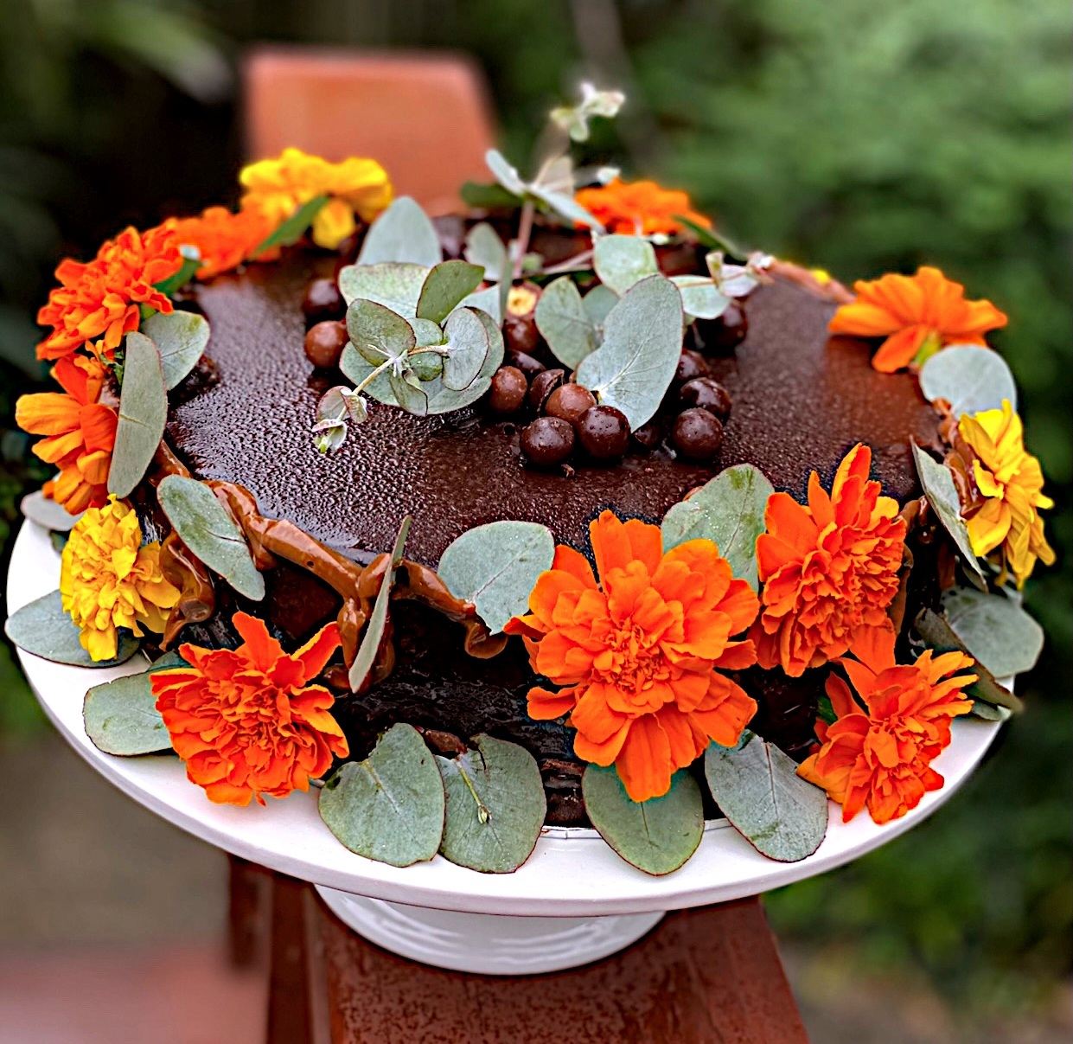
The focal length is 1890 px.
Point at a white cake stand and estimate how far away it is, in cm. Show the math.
Pixel: (443, 891)
Edges: (45, 710), (916, 823)
Apparent size = sqrt((916 - 45)^2 + (823 - 710)^2) = 878 px
Physical size: about 22.9 cm
Depth = focal length * physical size / apparent size = 1890 * 22.9 / 878 = 49.3 cm
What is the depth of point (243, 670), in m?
0.48
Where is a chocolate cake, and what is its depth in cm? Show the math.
Pixel: (526, 516)
Edges: (38, 449), (1044, 561)
Apparent size = sqrt((1044 - 38)^2 + (561 - 449)^2) = 1012 px
Physical size: about 27.4 cm
Depth = focal length * physical size / apparent size = 1890 * 27.4 / 1012 = 51.2 cm
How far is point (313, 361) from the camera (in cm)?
54.6
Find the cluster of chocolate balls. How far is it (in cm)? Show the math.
Pixel: (565, 397)
Edges: (308, 333), (726, 416)
Apparent size = sqrt((726 - 308)^2 + (416 - 333)^2) = 426 px
Physical size: about 11.9 cm
Depth = focal length * physical size / apparent size = 1890 * 11.9 / 426 = 52.8 cm
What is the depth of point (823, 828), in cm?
49.6
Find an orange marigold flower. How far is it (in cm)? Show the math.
Pixel: (640, 650)
Edges: (608, 511), (670, 785)
Apparent size = sqrt((670 - 608)^2 + (785 - 511)^2) = 281 px
Physical size: about 7.0 cm
Depth = focal length * physical size / apparent size = 1890 * 7.0 / 281 = 47.1 cm
